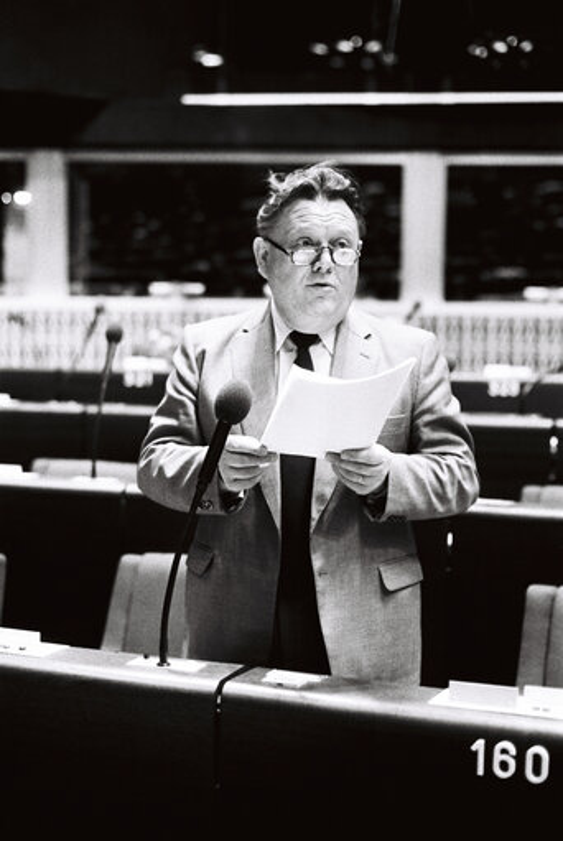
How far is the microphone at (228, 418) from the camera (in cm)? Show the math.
Opposite edges: (248, 388), (158, 666)
Real size across the view ≈ 40.6 cm
Size in pixels = √((248 − 158)² + (666 − 388)²) = 292 px
Focal length ≈ 2490 px
Distance from the camera = focal length × real size / size in pixels = 2490 × 40.6 / 292 = 346.2 cm
